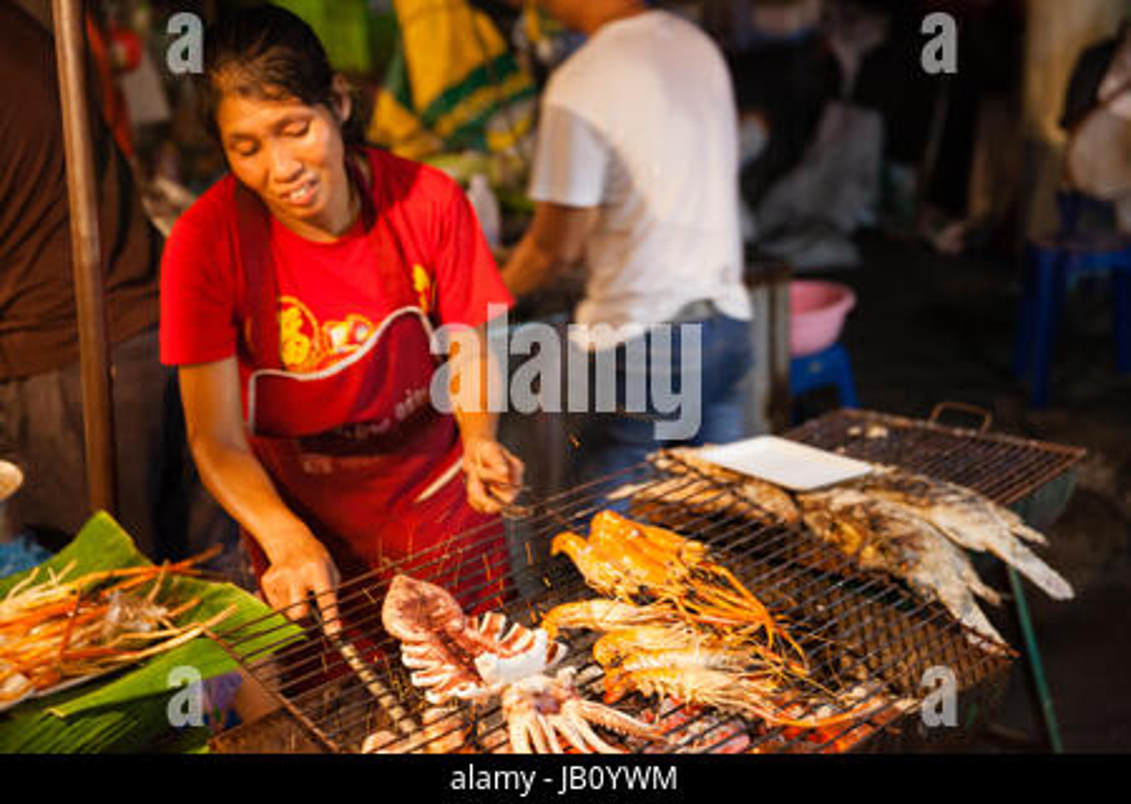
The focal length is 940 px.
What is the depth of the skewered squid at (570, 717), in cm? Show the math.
Endpoints: (505, 728), (657, 729)
True size ≈ 28.1 cm
Size in the image = √((657 − 505)² + (729 − 728)²) = 152 px
Depth = focal length × true size ÷ size in the image = 940 × 28.1 ÷ 152 = 173.8 cm
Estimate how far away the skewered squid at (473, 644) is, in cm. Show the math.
Endpoints: (386, 592), (558, 663)
True size ≈ 38.4 cm
Size in the image = √((558 − 386)² + (663 − 592)²) = 186 px
Depth = focal length × true size ÷ size in the image = 940 × 38.4 ÷ 186 = 194.1 cm
